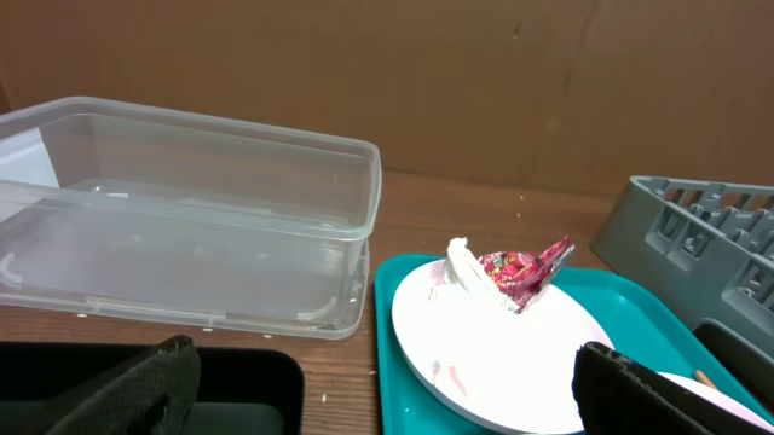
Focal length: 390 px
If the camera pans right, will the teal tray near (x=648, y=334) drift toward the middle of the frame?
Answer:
Yes
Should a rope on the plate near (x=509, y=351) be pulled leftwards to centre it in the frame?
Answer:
Yes
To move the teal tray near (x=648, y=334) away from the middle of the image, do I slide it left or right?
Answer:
Right
